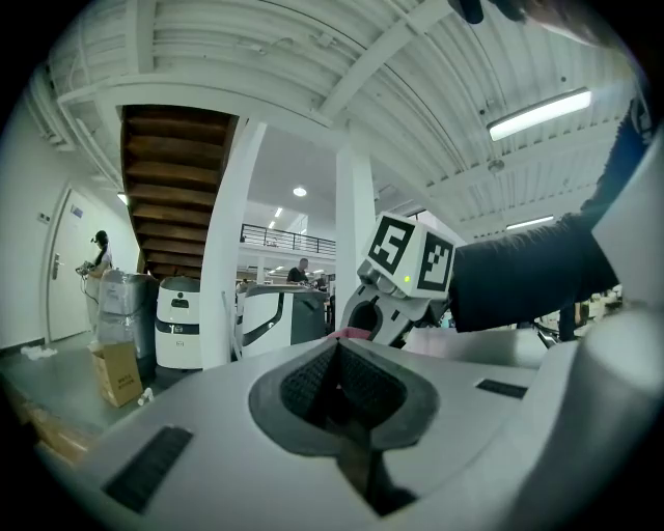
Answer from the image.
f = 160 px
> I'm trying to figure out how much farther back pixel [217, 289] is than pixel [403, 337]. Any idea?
Around 25.3 in, I think.
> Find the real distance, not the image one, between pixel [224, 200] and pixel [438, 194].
Somewhere around 106.0 in.
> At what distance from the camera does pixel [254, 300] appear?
Looks like 43.5 in.
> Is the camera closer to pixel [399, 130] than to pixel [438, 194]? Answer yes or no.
yes
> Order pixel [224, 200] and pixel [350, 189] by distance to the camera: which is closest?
Pixel [224, 200], I think.
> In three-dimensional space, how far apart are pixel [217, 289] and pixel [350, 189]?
roughly 45.1 in
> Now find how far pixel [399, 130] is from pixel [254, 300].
Looks like 83.9 in.
